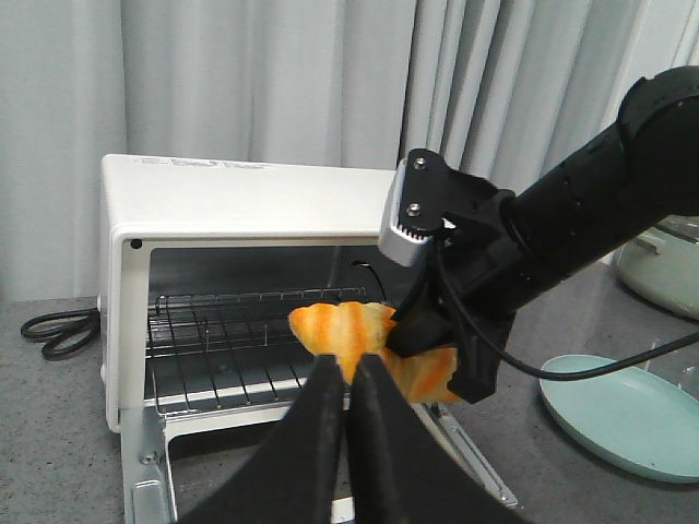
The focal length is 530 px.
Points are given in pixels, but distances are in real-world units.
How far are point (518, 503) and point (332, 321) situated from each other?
0.779ft

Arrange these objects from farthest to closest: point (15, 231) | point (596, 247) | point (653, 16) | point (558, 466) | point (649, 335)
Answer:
point (653, 16) → point (649, 335) → point (15, 231) → point (558, 466) → point (596, 247)

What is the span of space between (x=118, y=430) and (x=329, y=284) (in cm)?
30.5

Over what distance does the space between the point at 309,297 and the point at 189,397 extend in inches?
9.11

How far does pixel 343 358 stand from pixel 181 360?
0.668 ft

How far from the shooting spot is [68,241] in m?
0.638

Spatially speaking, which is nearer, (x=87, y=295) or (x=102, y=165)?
(x=102, y=165)

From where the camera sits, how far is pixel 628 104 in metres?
0.265

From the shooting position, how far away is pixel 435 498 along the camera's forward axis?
6.3cm

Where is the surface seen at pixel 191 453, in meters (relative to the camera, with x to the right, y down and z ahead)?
(-0.135, 0.183, 0.458)

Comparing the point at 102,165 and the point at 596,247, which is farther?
the point at 102,165

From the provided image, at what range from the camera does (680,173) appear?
24.1 cm

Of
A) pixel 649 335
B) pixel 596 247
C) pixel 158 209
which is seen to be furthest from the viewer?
pixel 649 335

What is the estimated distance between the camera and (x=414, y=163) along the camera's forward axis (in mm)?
311

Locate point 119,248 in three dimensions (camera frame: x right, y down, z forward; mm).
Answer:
(-161, 7, 375)

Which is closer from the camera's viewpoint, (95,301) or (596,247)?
(596,247)

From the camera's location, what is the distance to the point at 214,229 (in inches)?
15.71

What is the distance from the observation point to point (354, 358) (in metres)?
0.386

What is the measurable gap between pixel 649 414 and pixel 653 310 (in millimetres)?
350

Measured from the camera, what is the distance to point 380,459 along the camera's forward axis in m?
0.072

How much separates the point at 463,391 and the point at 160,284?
409 millimetres

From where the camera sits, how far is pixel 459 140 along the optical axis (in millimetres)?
864

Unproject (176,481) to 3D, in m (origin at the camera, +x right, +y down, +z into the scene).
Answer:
(-0.138, 0.194, 0.430)
